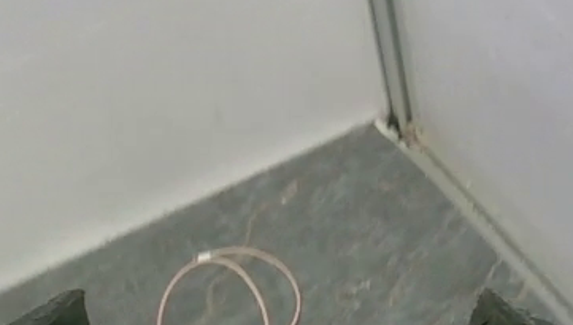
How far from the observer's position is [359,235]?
717 millimetres

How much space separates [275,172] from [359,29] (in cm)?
19.2

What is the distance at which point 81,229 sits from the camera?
0.81 metres

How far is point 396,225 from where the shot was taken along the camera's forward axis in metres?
0.71

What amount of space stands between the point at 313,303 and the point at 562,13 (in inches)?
13.46

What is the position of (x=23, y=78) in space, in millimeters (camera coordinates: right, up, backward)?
(-268, 84, -706)

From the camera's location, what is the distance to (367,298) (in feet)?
2.13

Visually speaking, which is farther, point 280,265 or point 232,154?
point 232,154

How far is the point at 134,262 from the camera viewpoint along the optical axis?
0.77 meters

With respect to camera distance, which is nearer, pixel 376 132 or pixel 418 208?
pixel 418 208

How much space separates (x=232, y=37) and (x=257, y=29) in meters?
0.03

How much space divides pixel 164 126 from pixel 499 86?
1.209 ft

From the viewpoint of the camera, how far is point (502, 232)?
67.6 centimetres

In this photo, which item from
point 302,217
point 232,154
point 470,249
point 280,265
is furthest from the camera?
point 232,154

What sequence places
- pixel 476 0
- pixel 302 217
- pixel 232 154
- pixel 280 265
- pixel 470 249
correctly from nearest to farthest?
pixel 476 0 < pixel 470 249 < pixel 280 265 < pixel 302 217 < pixel 232 154

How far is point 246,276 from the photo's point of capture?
71.3 cm

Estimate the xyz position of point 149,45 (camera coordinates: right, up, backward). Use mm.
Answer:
(-143, 122, -733)

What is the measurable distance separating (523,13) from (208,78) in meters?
0.36

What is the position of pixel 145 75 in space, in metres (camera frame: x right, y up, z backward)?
(-0.152, 0.092, -0.747)

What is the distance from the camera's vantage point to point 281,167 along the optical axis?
0.83 metres

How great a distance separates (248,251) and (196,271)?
6.1 centimetres

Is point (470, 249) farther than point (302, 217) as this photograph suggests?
No

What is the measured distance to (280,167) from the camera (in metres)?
0.83
